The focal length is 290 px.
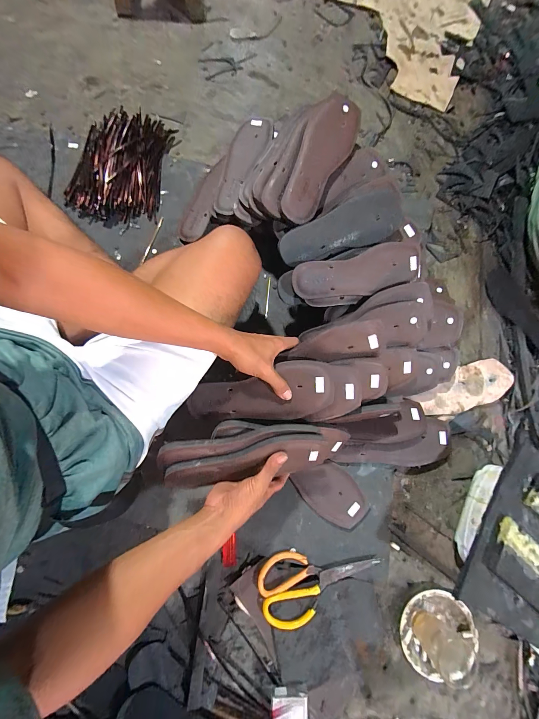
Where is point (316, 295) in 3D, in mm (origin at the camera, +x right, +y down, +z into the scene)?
(87, -118, 537)

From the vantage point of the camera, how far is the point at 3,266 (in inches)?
9.84

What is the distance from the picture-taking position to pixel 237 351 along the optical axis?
0.42m

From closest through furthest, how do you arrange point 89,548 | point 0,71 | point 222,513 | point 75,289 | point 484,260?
point 75,289
point 222,513
point 89,548
point 484,260
point 0,71

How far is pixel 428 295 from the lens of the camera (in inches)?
20.48

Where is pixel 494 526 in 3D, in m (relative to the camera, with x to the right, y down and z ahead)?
(0.347, 0.257, 0.447)

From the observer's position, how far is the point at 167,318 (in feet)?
1.18

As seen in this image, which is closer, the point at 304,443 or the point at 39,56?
the point at 304,443

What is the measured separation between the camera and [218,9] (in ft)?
2.77

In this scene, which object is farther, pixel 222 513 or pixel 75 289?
pixel 222 513

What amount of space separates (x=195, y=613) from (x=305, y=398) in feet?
1.42

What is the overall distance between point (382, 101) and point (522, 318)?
68.4cm

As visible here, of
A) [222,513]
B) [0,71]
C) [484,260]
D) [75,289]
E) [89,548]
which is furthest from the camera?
[0,71]

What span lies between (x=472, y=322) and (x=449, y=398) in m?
0.19

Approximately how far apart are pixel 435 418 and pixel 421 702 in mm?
479

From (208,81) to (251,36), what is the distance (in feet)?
0.63

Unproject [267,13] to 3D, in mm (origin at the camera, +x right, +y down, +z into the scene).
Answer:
(-6, -1010, 848)

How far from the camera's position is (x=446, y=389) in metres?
0.61

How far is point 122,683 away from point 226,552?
0.25 metres

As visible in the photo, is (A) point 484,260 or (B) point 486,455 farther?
(A) point 484,260

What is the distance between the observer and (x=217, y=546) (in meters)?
0.38

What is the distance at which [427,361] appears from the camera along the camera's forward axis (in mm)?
561

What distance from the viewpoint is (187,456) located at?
0.43 meters
